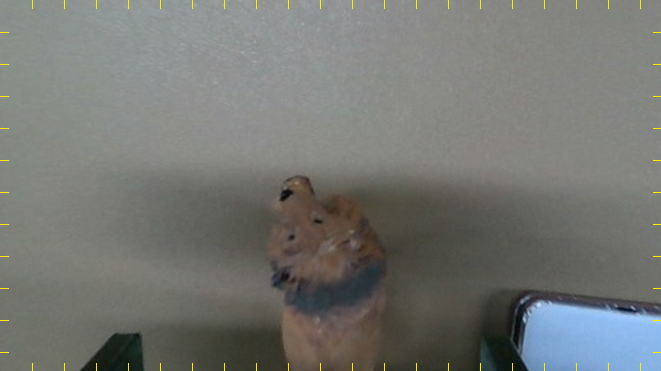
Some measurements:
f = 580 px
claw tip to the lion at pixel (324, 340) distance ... 0.007m
